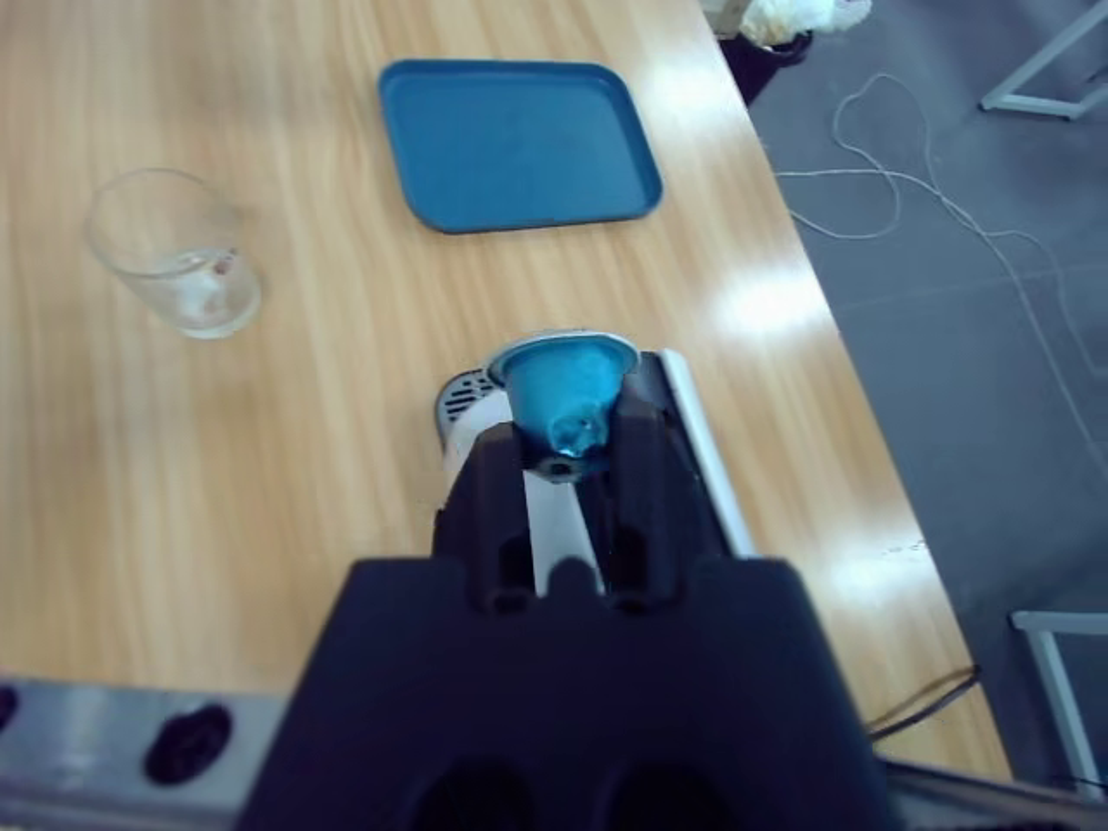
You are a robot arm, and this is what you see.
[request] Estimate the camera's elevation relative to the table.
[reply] 38 cm
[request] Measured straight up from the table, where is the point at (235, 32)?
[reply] 0 cm
